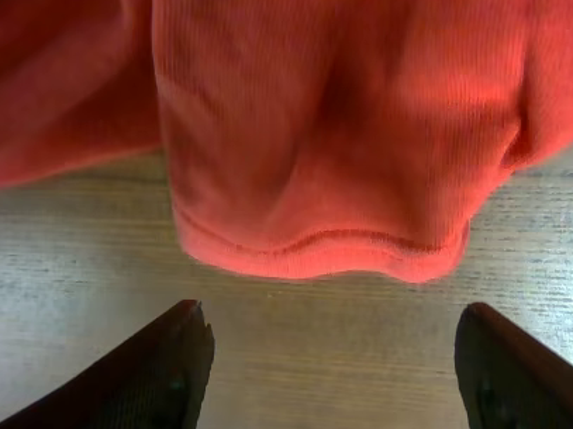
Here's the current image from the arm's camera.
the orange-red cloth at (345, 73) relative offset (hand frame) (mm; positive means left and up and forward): -3, 53, 27
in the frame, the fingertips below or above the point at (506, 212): below
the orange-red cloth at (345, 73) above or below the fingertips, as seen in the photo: above
